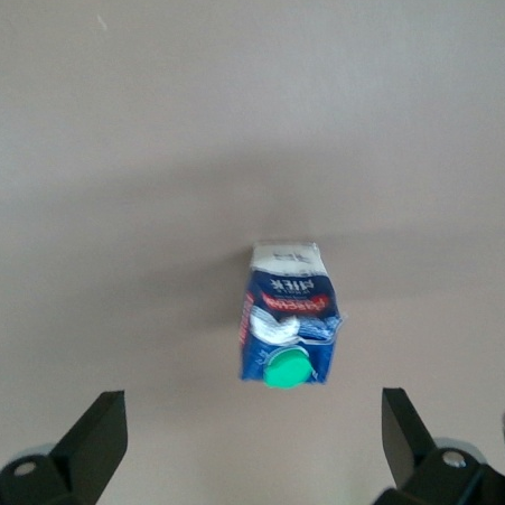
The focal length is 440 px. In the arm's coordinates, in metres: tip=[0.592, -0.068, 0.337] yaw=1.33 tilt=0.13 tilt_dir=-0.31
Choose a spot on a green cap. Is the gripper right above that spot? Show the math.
Green cap: at (288, 370)
Spot straight below the gripper: (272, 218)
Error right in the image ≈ 0.014 m
Error up in the image ≈ -0.072 m
Image right, in the arm's axes = (cos(yaw), sin(yaw)) = (cos(1.33), sin(1.33)) = (0.238, 0.971)
Image up, in the arm's axes = (-sin(yaw), cos(yaw)) = (-0.971, 0.238)
Move = error right · image right + error up · image up = 0.014 · (0.238, 0.971) + (-0.072) · (-0.971, 0.238) = (0.073, -0.004) m
Goal = tip + move = (0.592, -0.068) + (0.073, -0.004) = (0.665, -0.072) m
Length of the move = √(0.073² + (-0.004)²) = 0.073 m
Lined up (within 0.02 m)? 0.073 ≥ 0.02, so no
